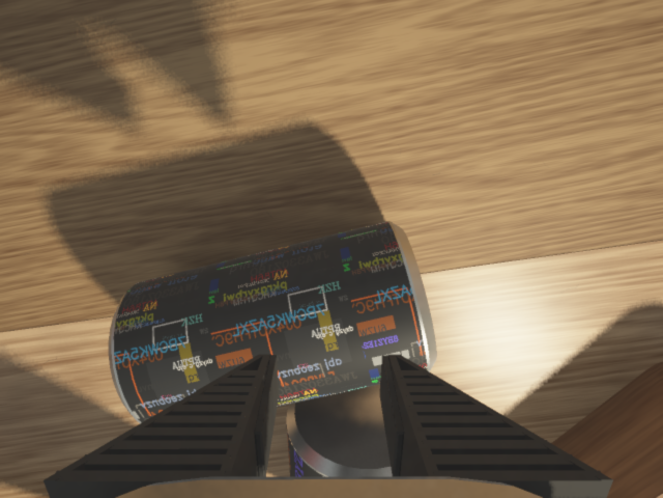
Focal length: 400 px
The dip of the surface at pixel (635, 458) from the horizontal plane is 90 deg.
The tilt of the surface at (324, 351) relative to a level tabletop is 9 deg.
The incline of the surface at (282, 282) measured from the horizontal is 59 deg.
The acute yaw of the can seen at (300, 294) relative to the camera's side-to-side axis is 14 deg.
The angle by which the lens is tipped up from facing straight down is 23 deg.
